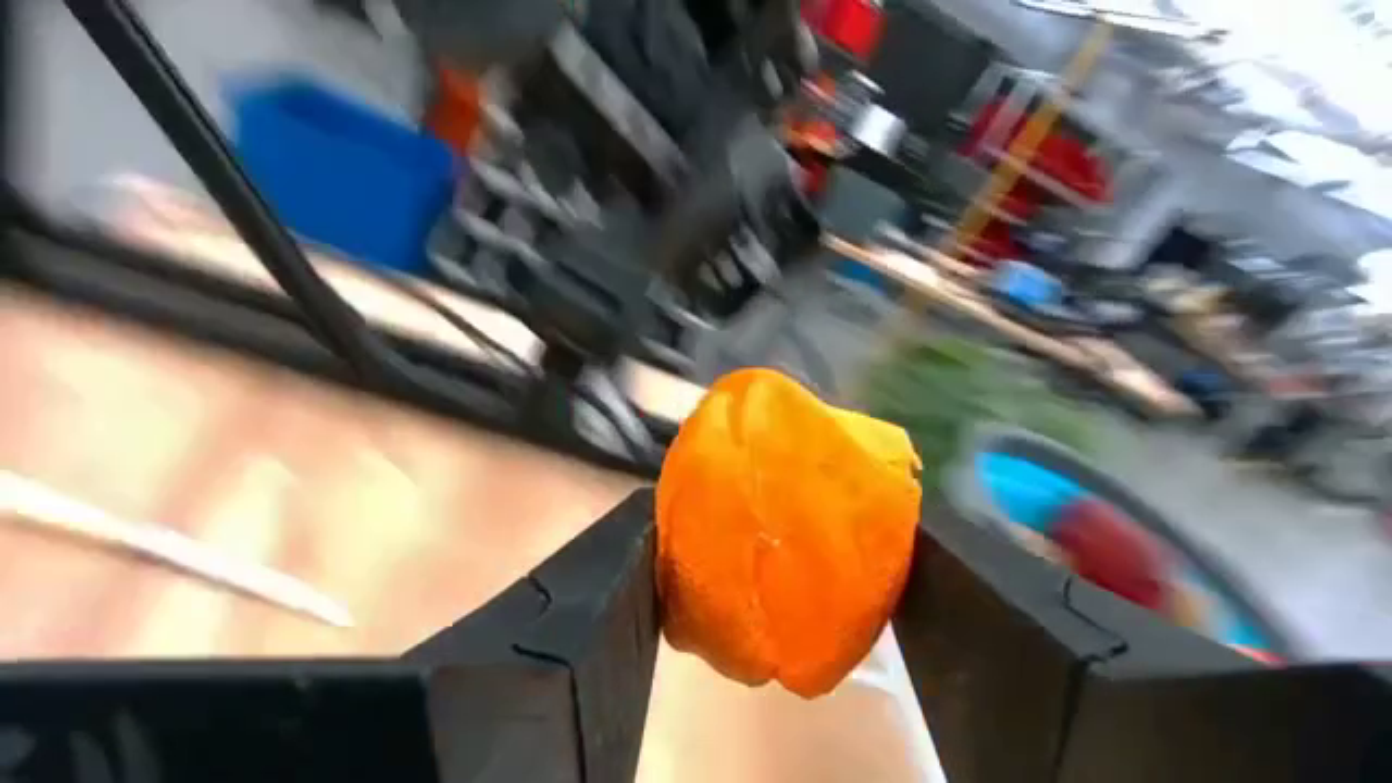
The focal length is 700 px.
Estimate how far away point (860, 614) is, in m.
0.086
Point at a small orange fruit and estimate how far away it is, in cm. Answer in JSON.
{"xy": [790, 492], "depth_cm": 8.6}
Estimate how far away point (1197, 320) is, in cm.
386.9
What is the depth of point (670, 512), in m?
0.090
